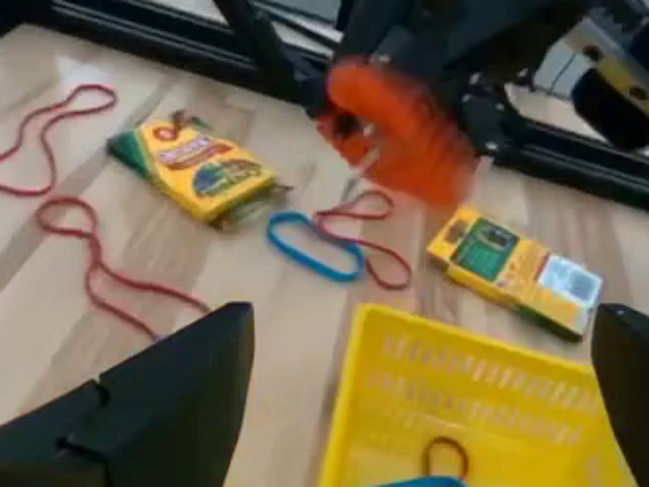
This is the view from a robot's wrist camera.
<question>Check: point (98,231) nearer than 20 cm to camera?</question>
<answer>no</answer>
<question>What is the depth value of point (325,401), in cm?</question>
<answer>33.6 cm from the camera.</answer>
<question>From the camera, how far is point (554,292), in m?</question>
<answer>0.424 m or so.</answer>
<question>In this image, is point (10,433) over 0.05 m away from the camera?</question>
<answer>yes</answer>
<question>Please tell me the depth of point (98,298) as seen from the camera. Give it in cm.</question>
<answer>That's 35.3 cm.</answer>
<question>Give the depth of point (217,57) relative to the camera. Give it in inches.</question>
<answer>Close to 21.5 in.</answer>
